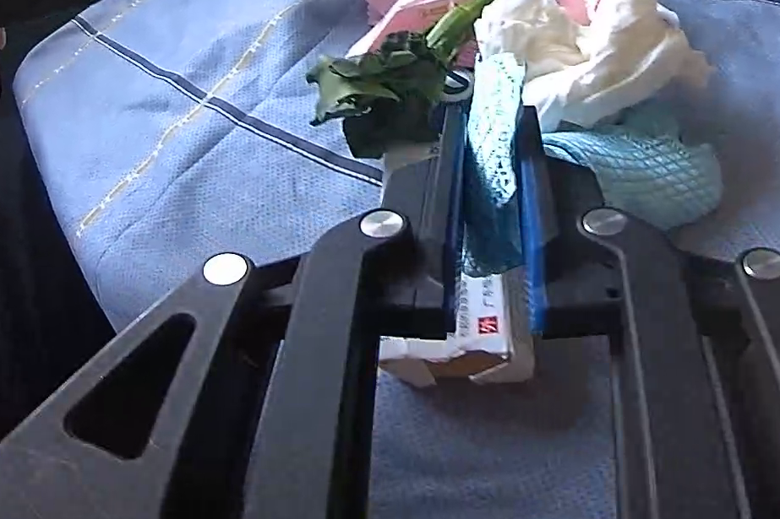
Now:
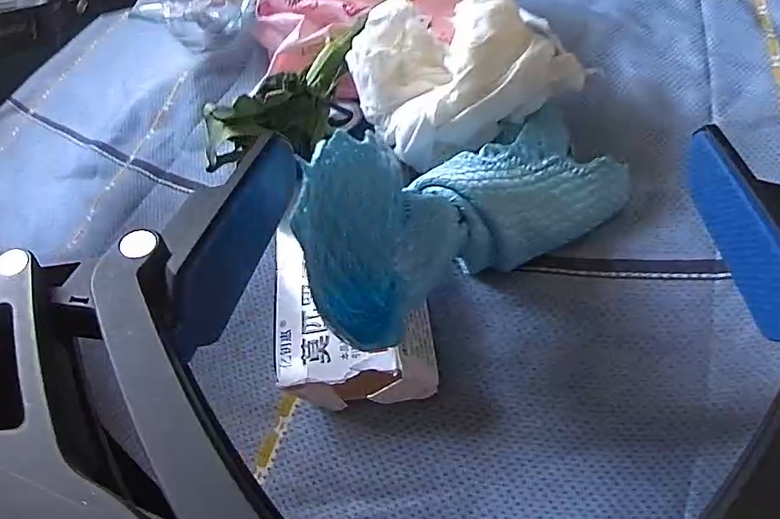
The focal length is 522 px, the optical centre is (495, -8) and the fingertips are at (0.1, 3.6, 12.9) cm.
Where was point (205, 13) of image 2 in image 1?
out of view
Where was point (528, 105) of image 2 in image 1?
[655, 97]
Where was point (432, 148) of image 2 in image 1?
[556, 127]
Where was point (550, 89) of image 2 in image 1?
[673, 84]
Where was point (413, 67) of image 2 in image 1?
[544, 44]
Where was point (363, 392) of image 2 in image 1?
[464, 372]
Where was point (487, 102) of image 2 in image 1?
[620, 88]
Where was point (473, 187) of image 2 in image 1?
[595, 171]
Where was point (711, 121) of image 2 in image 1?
out of view
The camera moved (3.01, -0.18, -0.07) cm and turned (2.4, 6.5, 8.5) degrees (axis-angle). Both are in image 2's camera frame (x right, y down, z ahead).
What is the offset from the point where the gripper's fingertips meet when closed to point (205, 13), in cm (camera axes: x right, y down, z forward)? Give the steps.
Match in image 1: out of view, so can't triangulate
Depth by eye ~ 26.6 cm
Right of the camera ~ -16.6 cm
Down from the camera ~ 1.3 cm
From the fingertips = (right, down, depth) - fingertips = (-16.6, 1.3, 26.6) - (0.1, 3.6, 12.9) = (-16.7, -2.3, 13.7) cm
If I closed now, would that point be between the fingertips? no
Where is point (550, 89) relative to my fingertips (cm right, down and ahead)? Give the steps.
Match in image 1: (673, 84)
Lens distortion: too large to triangulate
Depth by eye ~ 17.8 cm
Right of the camera = (x - centre x) * depth / focal length = (550 - 495) * 17.8 / 522 = 1.9 cm
Down from the camera = (y - centre y) * depth / focal length = (89 - (-8)) * 17.8 / 522 = 3.3 cm
From the fingertips = (right, down, depth) - fingertips = (1.9, 3.3, 17.8) - (0.1, 3.6, 12.9) = (1.8, -0.3, 4.9) cm
If I closed now, would that point be between the fingertips? no
